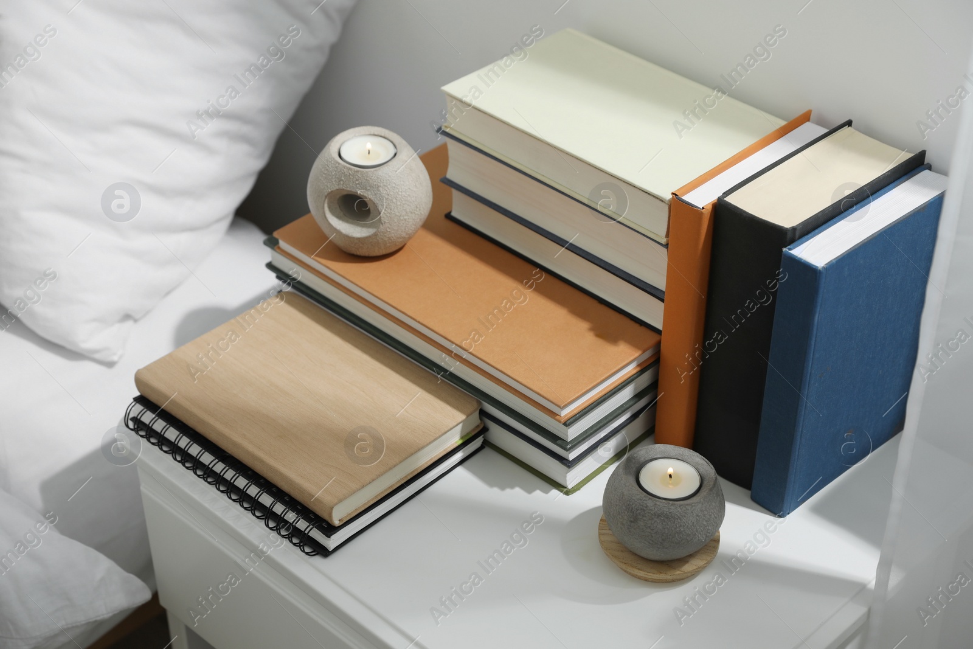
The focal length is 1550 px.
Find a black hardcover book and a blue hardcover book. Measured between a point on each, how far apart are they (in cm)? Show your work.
Black hardcover book: pixel (762, 278), depth ≈ 90.0 cm
Blue hardcover book: pixel (844, 340), depth ≈ 90.8 cm
Gap across the image ≈ 6.1 cm
Depth gap = 90.8 − 90.0 = 0.8 cm
Distance = √(gap across the image² + depth gap²) = √(6.1² + 0.8²) = 6.2 cm
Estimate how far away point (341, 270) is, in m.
1.032
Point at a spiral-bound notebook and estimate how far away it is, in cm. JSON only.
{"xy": [267, 492], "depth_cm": 95.3}
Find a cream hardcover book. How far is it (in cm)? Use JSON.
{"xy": [601, 126], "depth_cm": 99.2}
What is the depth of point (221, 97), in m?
1.185
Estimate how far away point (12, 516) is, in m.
1.058
